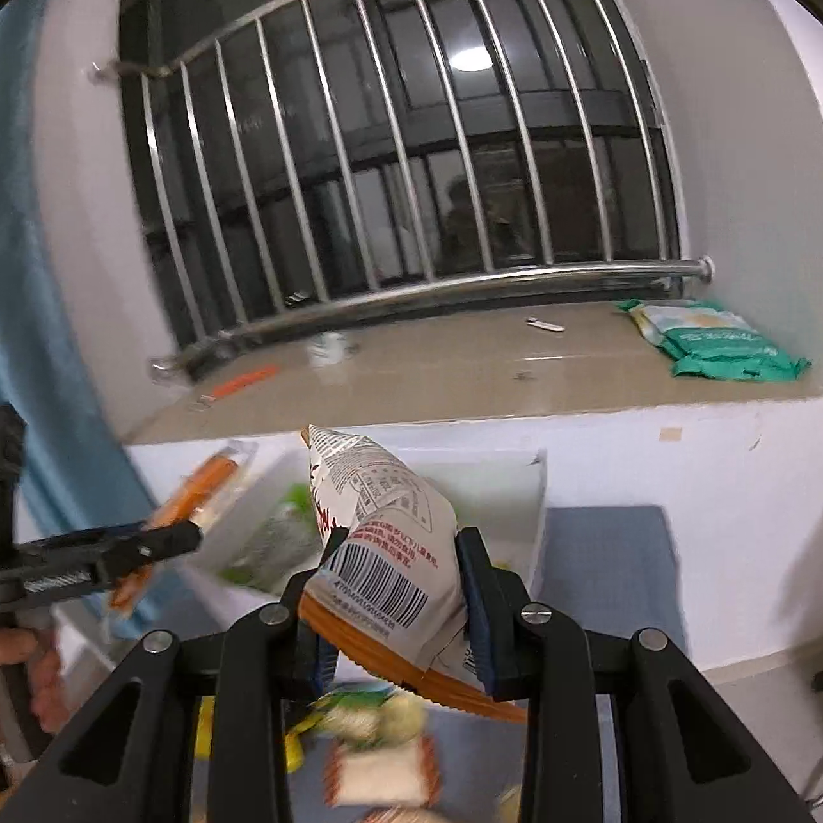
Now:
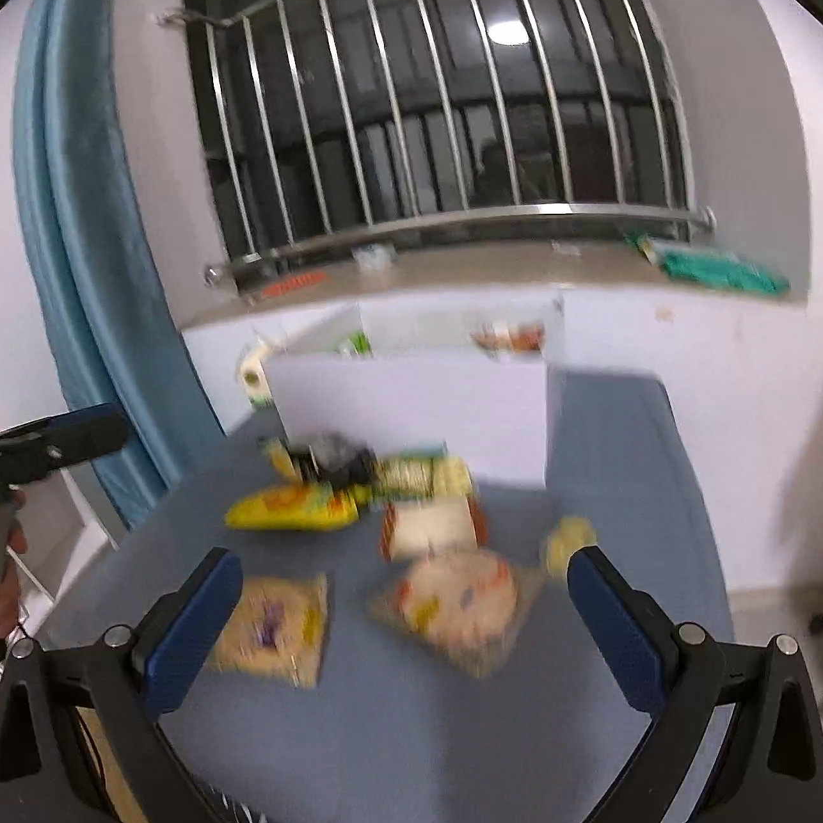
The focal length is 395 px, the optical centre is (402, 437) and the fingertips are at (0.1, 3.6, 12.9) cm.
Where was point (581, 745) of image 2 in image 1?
out of view
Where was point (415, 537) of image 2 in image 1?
[360, 788]
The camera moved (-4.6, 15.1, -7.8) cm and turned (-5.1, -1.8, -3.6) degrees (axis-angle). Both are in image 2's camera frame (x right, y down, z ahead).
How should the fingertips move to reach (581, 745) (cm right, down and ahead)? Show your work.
Match in image 1: out of view, so can't triangulate
Estimated depth ≈ 14.9 cm
Right of the camera ≈ 9.8 cm
Down from the camera ≈ 16.9 cm
From the fingertips = (right, down, depth) - fingertips = (9.8, 16.9, 14.9) - (0.1, 3.6, 12.9) = (9.7, 13.3, 2.0) cm
Is that point where the fingertips would close? no
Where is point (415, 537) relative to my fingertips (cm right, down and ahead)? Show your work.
Match in image 1: (360, 788)
Lens distortion: too large to triangulate
Estimated depth ≈ 29.2 cm
Right of the camera ≈ 1.0 cm
Down from the camera ≈ 7.6 cm
From the fingertips = (right, down, depth) - fingertips = (1.0, 7.6, 29.2) - (0.1, 3.6, 12.9) = (0.9, 4.0, 16.3) cm
Is that point where the fingertips would close? no
